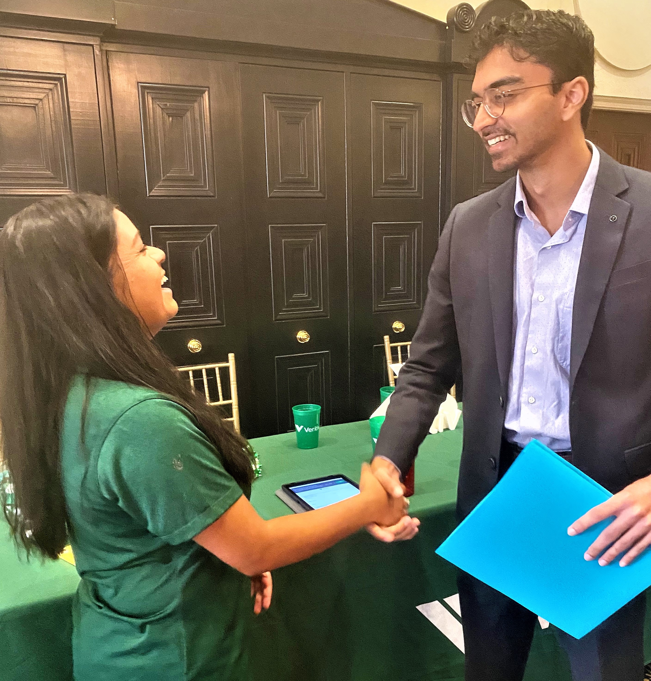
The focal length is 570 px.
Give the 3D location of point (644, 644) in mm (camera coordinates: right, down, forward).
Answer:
(870, 830, 1560)

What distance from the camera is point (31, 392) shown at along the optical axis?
815mm

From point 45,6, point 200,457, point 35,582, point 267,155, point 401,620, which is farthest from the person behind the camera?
point 267,155

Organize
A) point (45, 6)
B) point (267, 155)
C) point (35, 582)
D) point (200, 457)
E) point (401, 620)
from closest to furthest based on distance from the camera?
1. point (200, 457)
2. point (35, 582)
3. point (401, 620)
4. point (45, 6)
5. point (267, 155)

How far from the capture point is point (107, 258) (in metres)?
0.87

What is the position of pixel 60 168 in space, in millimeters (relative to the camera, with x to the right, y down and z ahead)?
(-1143, -745, 2469)

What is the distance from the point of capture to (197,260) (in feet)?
9.09

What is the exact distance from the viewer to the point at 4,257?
817 millimetres

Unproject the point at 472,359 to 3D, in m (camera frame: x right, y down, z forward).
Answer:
(0.31, 0.04, 1.19)

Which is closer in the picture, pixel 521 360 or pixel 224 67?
pixel 521 360

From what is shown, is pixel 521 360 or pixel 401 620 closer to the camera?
pixel 521 360

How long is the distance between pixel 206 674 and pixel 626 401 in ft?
2.76

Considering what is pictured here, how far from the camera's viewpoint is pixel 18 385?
0.82 metres

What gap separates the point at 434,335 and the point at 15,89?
6.92 feet

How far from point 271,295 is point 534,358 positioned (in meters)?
1.97

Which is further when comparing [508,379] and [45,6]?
[45,6]

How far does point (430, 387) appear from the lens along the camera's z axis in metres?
1.31

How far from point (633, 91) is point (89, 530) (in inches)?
163

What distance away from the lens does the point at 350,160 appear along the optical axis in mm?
2961

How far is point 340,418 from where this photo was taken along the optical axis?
321cm

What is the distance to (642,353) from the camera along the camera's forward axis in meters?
1.01

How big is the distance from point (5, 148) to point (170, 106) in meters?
0.72

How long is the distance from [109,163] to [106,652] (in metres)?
2.17
